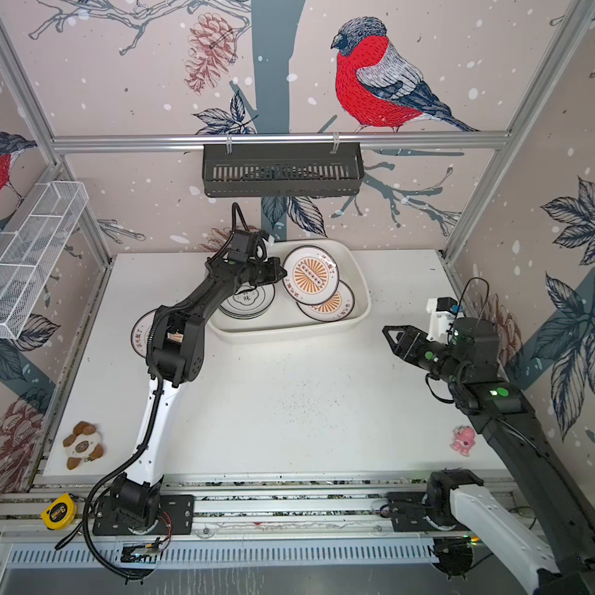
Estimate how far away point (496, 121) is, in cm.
91.3
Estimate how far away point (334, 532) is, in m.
0.73
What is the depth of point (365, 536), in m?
0.73
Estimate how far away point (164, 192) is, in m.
1.09
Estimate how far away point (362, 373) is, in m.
0.96
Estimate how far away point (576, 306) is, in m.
0.75
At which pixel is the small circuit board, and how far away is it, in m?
(142, 554), 0.728 m
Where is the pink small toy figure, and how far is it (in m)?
(464, 436), 0.833 m
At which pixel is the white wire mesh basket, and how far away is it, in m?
(0, 307), 0.716 m
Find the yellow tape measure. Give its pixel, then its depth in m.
(59, 513), 0.737 m
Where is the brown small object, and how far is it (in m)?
(84, 445), 0.816 m
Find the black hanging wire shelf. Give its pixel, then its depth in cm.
(258, 169), 108.0 cm
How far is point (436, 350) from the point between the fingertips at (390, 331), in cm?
13.0
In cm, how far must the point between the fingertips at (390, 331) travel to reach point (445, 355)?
14.5
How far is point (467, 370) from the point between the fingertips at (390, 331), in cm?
21.6
